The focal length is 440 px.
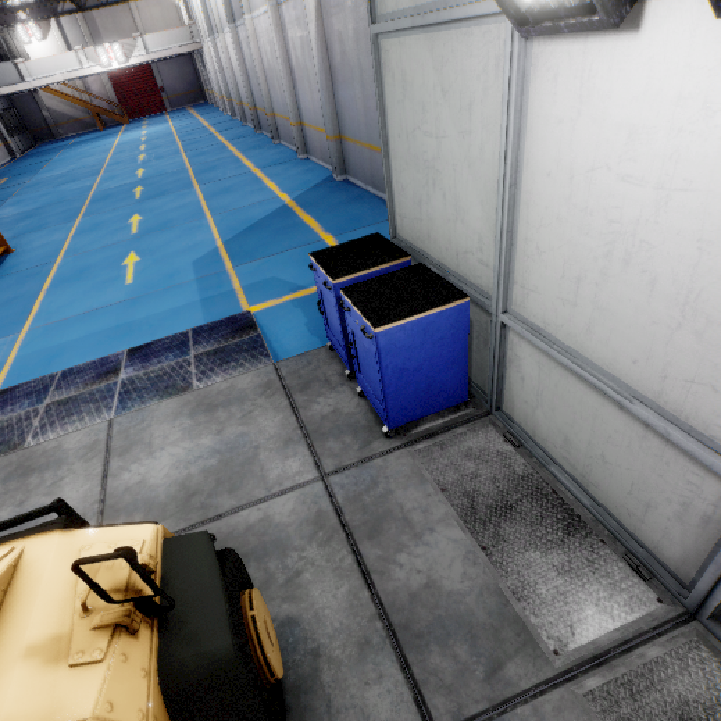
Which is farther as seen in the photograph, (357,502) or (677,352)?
(357,502)

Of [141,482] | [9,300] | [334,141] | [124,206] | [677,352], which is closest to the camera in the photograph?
[677,352]

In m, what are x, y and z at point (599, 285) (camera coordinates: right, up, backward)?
(1.33, 0.41, -2.63)

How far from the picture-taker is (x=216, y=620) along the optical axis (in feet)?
5.84

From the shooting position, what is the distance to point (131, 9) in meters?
38.7

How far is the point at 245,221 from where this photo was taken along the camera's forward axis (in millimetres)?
10916

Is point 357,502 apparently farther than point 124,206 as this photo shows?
No

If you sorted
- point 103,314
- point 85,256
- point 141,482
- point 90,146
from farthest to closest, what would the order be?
1. point 90,146
2. point 85,256
3. point 103,314
4. point 141,482

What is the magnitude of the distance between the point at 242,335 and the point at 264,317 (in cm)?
65

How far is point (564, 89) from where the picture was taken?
8.07 ft

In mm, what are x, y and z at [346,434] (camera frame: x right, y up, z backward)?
(-144, -716, -4230)

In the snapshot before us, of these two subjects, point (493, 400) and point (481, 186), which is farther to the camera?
point (493, 400)

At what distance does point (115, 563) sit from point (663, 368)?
2.67 m

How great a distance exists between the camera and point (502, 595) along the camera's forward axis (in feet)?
9.34

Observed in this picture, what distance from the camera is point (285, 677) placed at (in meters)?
2.58

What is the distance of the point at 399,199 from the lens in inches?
186

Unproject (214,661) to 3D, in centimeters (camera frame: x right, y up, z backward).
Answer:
(-58, -119, -164)

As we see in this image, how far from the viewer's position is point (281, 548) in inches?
130

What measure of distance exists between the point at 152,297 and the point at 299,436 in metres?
5.35

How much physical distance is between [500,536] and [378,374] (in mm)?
1521

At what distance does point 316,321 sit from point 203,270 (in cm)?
361

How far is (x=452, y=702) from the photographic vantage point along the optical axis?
2.40 metres

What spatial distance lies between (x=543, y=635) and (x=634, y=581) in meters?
0.70
